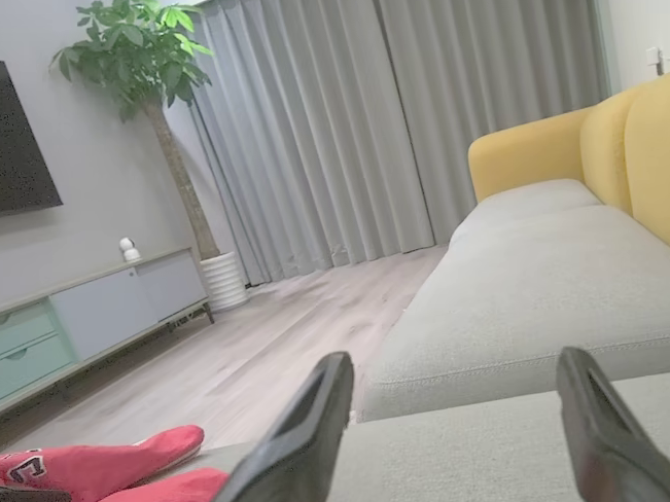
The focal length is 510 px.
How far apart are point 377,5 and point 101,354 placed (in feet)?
9.28

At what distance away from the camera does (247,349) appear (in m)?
2.51

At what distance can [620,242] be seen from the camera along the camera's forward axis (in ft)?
3.07

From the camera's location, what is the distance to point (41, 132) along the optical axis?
312.4 centimetres

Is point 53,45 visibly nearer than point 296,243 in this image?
Yes

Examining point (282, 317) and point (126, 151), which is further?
point (126, 151)

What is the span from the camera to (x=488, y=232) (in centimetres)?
147.0

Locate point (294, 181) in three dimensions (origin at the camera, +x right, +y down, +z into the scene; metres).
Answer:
(-0.289, -0.525, 4.211)

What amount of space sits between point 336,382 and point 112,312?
2.84 meters

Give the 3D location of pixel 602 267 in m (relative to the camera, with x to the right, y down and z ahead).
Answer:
(0.446, 0.022, 0.792)

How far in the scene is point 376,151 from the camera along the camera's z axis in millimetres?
3953

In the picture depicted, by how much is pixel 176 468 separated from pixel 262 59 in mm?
3907

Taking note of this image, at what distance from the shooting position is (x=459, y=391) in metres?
0.64

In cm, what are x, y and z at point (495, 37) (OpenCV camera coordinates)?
(109.0, -145.5, 352.2)

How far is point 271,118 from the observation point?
4.17 metres

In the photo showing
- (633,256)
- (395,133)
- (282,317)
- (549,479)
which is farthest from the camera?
(395,133)

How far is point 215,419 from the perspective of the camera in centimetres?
171.4

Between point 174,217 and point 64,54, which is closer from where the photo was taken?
point 64,54

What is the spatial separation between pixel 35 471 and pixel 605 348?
0.62 meters

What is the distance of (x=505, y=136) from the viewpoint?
9.273 feet

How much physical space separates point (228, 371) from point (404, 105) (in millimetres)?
2432

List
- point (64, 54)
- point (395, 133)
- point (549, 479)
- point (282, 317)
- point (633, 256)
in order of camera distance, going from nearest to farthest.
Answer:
point (549, 479), point (633, 256), point (282, 317), point (64, 54), point (395, 133)

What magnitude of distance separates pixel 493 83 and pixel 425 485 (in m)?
3.65
